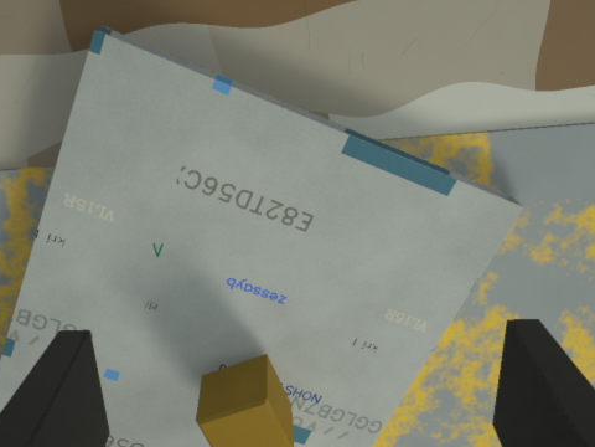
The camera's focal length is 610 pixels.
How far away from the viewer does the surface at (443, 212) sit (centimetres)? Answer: Around 22.7 cm.
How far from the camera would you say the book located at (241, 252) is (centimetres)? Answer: Around 23.1 cm.
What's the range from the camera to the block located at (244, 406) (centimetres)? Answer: Around 22.7 cm.
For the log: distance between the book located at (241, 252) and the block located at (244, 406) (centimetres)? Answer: Around 5.7 cm.
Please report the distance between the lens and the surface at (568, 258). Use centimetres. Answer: Around 25.0 cm.
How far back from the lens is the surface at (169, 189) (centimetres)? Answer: Around 21.8 cm.
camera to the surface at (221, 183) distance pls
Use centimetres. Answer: Around 21.8 cm.
